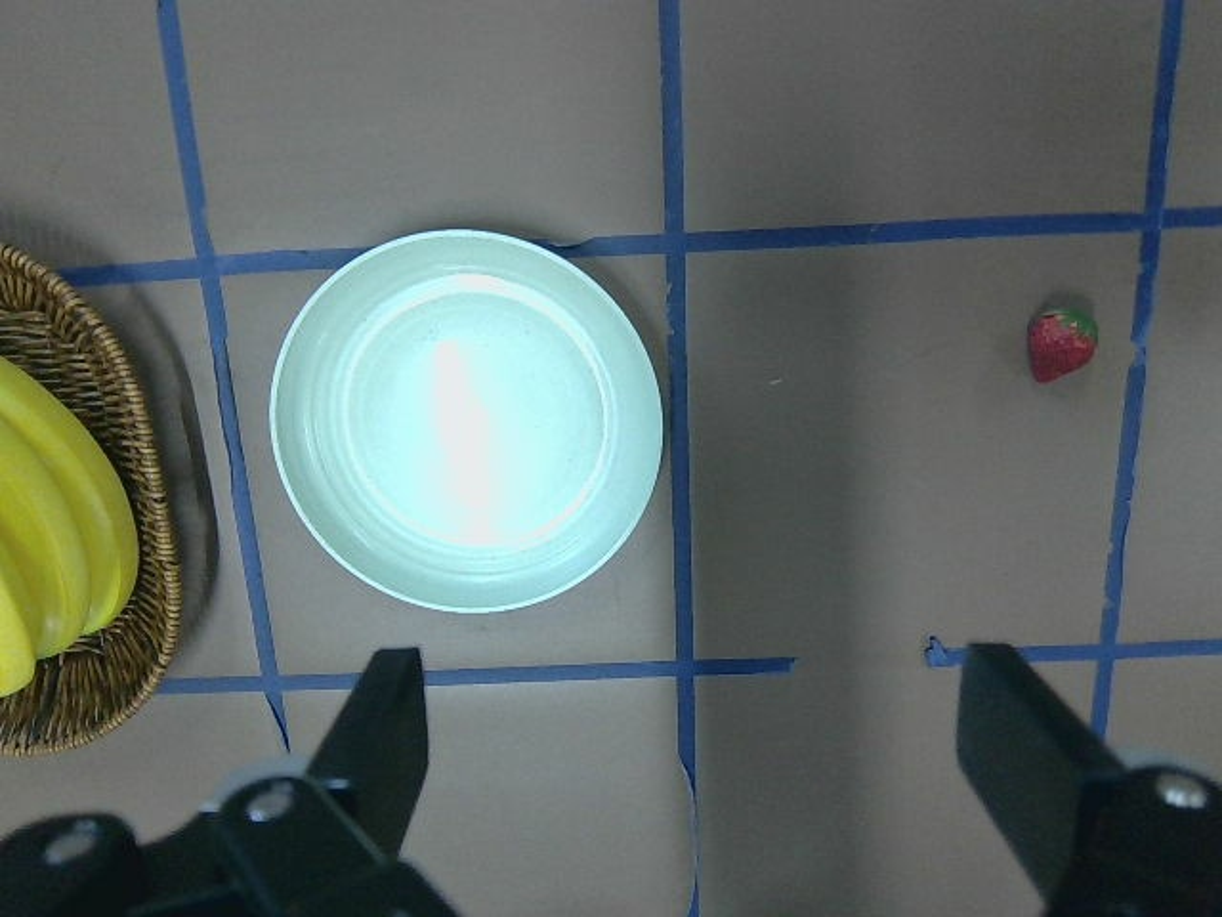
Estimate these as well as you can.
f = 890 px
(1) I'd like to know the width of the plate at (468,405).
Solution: Roughly 0.197 m.
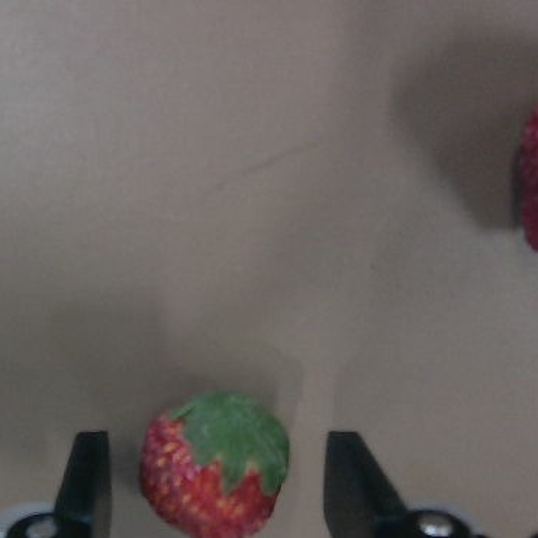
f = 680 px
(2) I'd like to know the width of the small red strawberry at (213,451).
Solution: Roughly 0.029 m.
